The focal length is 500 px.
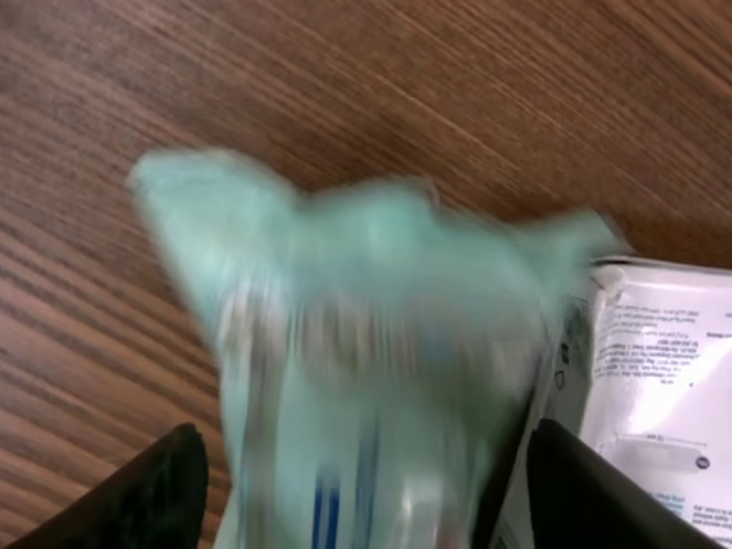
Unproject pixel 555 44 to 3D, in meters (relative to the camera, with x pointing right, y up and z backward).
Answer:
(0.049, 0.059, -0.125)

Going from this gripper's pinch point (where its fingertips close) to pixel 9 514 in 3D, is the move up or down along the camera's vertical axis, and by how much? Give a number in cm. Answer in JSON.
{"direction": "down", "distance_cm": 2.9}

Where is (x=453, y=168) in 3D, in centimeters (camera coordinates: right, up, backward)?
(2.3, 2.7, -12.8)

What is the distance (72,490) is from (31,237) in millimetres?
67

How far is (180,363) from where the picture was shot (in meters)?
0.13

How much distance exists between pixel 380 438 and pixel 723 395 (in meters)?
0.09

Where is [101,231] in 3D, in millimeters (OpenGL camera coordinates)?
(-64, 11, -120)

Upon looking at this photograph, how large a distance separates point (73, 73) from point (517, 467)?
138 millimetres

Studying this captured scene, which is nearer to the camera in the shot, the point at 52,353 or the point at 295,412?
the point at 295,412

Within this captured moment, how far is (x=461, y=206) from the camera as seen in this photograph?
0.425ft

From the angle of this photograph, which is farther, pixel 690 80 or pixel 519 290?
pixel 690 80

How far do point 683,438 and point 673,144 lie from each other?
7.8cm

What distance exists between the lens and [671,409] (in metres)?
0.12

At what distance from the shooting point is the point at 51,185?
11.7 centimetres

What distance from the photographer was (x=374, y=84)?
122 millimetres

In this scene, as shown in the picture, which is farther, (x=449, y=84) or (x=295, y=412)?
(x=449, y=84)

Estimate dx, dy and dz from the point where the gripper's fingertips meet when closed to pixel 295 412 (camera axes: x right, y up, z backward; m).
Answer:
(-0.015, 0.005, -0.008)

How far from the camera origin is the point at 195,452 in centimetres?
9.1

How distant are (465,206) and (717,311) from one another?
0.210 ft

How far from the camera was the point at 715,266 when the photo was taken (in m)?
0.14

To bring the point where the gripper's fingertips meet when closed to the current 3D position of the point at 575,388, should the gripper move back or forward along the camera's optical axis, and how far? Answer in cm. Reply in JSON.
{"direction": "forward", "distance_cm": 2.0}

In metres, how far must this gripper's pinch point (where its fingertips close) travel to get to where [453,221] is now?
0.06

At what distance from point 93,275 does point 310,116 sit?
66 millimetres

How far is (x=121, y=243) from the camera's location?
0.399ft

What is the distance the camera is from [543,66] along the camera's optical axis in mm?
126
